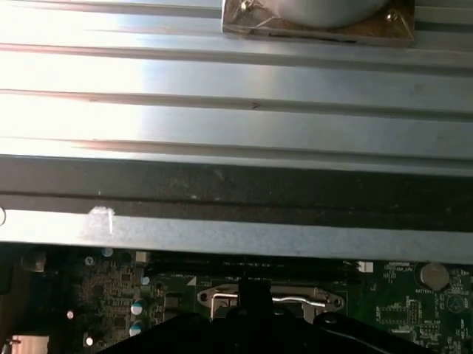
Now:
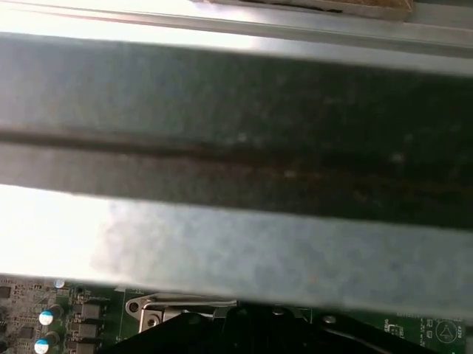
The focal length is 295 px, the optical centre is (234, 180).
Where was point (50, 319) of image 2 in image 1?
[140, 309]
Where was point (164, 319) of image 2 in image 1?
[231, 305]
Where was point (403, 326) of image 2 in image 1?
[421, 300]
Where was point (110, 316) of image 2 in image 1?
[185, 305]
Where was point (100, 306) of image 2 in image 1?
[177, 297]
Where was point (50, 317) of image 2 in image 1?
[140, 308]
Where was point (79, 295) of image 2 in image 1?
[158, 290]
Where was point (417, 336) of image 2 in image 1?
[433, 308]
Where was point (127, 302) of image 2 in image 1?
[198, 294]
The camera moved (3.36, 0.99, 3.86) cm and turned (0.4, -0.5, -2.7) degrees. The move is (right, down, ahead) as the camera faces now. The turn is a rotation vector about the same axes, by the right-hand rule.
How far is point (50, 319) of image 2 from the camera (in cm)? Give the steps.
Same point in image 1: (140, 309)
Lens distortion: small
With the camera's turn undone = (140, 309) rotated by (-0.4, 0.5, 2.7) degrees = (137, 307)
Shift in x = 137 - 50 = 87 px
Pixels from centre = 137 - 234 = -97 px
Depth = (focal length * move right - pixels from centre * move ahead) / shift = (295 * 3.36 - (-97) * 3.86) / 87 = (991.2 - (-374.42)) / 87 = 1365.62 / 87 = 15.7 cm
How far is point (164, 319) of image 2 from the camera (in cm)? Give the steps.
Same point in image 1: (231, 305)
Lens distortion: small
With the camera's turn undone = (231, 305) rotated by (-0.4, 0.5, 2.7) degrees = (228, 307)
Shift in x = 228 - 164 = 64 px
Pixels from centre = 228 - 234 = -6 px
Depth = (focal length * move right - pixels from centre * move ahead) / shift = (295 * 3.36 - (-6) * 3.86) / 64 = (991.2 - (-23.16)) / 64 = 1014.36 / 64 = 15.8 cm
